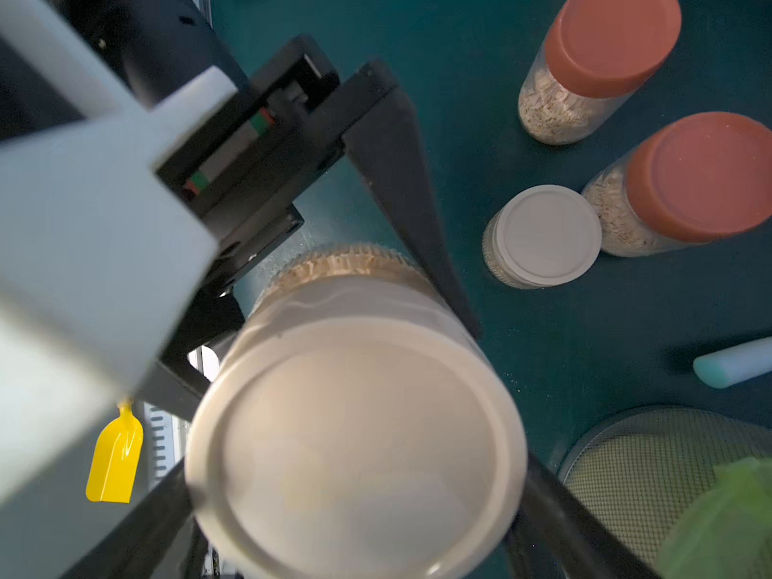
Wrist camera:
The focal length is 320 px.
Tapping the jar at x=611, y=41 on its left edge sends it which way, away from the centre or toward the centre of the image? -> away from the centre
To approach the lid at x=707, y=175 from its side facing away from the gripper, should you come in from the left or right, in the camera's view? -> right
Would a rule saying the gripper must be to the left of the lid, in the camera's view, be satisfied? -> yes
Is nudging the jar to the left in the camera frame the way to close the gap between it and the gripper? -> yes
